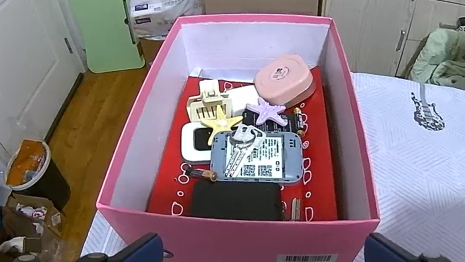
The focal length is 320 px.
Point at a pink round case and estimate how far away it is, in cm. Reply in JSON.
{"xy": [285, 83], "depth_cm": 37.8}
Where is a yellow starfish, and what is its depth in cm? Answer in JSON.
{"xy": [218, 125], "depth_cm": 35.8}
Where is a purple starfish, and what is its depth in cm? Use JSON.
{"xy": [266, 112], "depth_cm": 36.4}
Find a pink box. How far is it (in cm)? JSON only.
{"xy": [211, 46], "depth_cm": 41.0}
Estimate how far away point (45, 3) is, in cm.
118.3
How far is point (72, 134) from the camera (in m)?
1.346
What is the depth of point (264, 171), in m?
0.331
